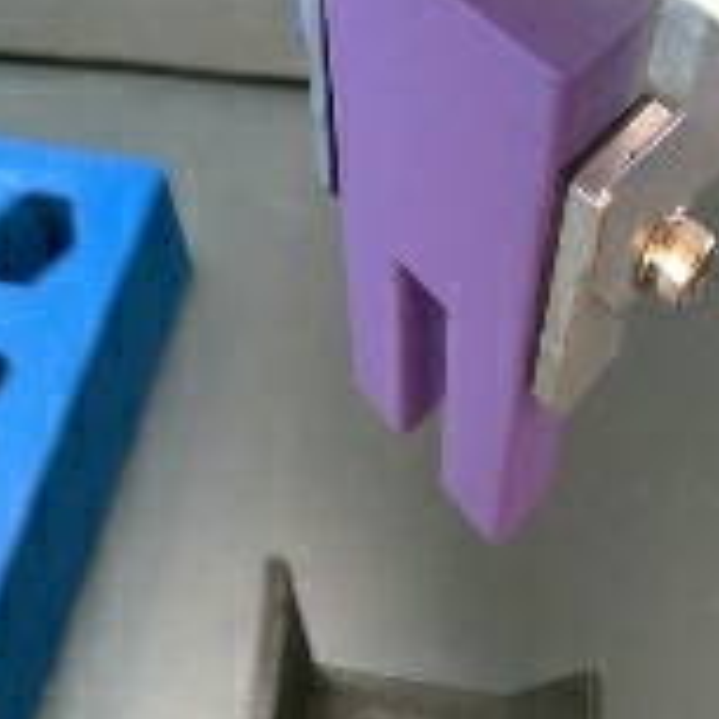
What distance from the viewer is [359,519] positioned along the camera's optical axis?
0.306 metres

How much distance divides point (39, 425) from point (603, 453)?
22.6cm

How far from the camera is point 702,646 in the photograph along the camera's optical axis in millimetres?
270

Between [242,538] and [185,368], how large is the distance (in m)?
0.074

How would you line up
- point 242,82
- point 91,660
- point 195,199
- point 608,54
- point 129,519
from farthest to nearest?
point 242,82 > point 195,199 > point 129,519 > point 91,660 > point 608,54

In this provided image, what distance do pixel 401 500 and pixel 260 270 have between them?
121 mm

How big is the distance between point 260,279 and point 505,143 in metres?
0.264

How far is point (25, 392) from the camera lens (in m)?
0.286

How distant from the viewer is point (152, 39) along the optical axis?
443 millimetres

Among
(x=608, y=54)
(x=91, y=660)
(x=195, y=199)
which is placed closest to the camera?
(x=608, y=54)

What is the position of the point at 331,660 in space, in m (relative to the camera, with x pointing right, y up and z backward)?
(-0.011, -0.087, -0.280)

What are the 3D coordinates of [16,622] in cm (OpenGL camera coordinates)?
(-12.0, -7.0, -26.3)

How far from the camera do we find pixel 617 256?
0.372 feet

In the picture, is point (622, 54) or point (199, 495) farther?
point (199, 495)

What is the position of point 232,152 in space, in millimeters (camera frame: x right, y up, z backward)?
(-69, 85, -415)

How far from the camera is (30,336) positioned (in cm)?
29.8

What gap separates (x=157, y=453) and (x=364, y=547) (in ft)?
0.323

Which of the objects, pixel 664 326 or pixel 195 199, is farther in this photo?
pixel 195 199

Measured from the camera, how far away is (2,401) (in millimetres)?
285

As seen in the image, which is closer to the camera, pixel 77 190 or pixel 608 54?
pixel 608 54

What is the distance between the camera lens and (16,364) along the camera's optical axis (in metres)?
0.293

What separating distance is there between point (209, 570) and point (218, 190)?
167 millimetres

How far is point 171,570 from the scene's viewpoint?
0.302 meters
